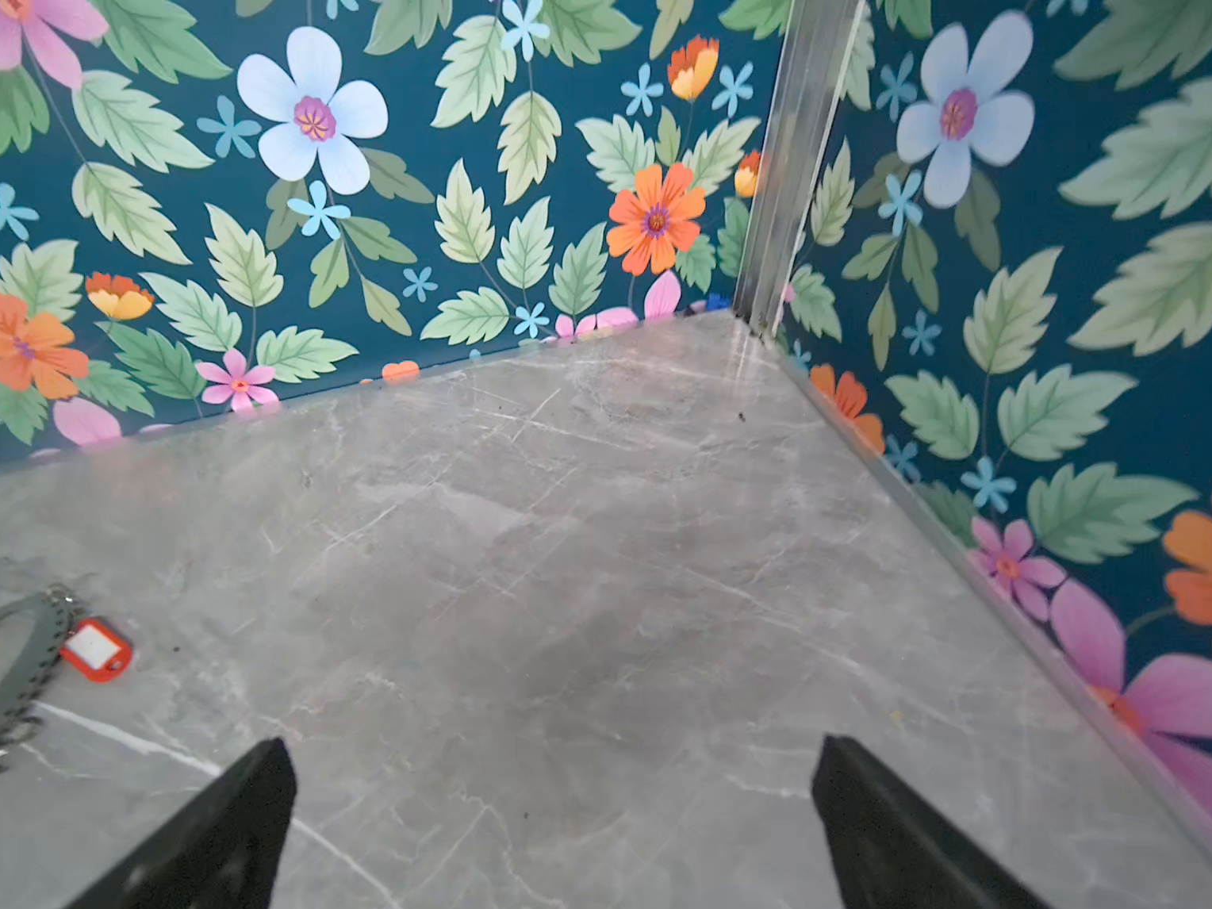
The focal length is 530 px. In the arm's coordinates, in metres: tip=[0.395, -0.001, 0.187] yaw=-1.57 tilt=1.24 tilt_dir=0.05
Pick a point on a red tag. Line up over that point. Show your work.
Red tag: at (97, 649)
Going straight down, the gripper lands at: (613, 902)
Offset right in the picture ≈ -0.285 m
Offset up in the picture ≈ 0.112 m
Picture right, in the arm's axes = (cos(yaw), sin(yaw)) = (cos(-1.57), sin(-1.57)) = (0.001, -1.000)
Picture up, in the arm's axes = (-sin(yaw), cos(yaw)) = (1.000, 0.001)
Move = offset right × picture right + offset up × picture up = -0.285 × (0.001, -1.000) + 0.112 × (1.000, 0.001) = (0.112, 0.285) m
New position = tip + move = (0.395, -0.001) + (0.112, 0.285) = (0.507, 0.284) m
Distance to move = √(0.112² + 0.285²) = 0.306 m
Already lined up (within 0.02 m)? 0.306 ≥ 0.02, so no
